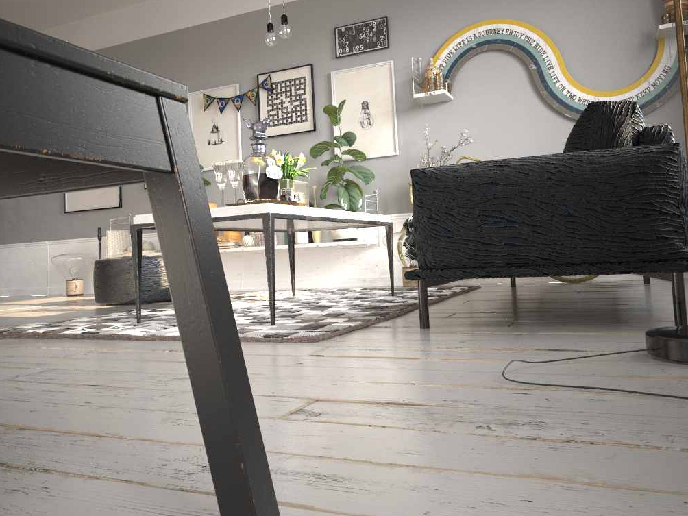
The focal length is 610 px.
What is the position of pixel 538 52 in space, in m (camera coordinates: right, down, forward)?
(1.48, -1.56, 4.52)

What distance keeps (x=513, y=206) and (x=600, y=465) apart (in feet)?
4.29

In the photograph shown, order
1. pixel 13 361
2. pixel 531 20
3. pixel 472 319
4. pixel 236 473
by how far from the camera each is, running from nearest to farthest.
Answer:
pixel 236 473 < pixel 13 361 < pixel 472 319 < pixel 531 20

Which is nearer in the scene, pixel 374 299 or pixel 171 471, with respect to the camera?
pixel 171 471

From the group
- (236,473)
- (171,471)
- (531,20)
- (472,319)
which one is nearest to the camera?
(236,473)

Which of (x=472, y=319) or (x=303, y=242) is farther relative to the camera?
(x=303, y=242)

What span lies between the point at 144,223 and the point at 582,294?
2.31 meters

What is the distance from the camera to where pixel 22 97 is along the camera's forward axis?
0.41m

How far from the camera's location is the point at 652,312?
238cm

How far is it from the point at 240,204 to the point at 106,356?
0.89m

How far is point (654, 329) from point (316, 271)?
3981 mm

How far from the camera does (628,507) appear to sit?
66 cm

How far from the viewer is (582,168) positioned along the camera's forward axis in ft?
6.36

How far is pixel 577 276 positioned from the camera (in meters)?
4.49

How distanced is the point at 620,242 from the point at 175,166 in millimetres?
1684

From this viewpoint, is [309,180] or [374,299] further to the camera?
[309,180]

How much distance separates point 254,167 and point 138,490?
190 cm

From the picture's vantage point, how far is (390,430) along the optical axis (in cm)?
98

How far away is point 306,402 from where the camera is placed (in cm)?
121

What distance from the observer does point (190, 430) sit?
41.1 inches

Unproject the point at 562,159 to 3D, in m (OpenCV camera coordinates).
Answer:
(0.73, -0.33, 1.99)

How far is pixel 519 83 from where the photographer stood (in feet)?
15.2

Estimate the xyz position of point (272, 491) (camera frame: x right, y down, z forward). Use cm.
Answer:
(-7, 22, 58)
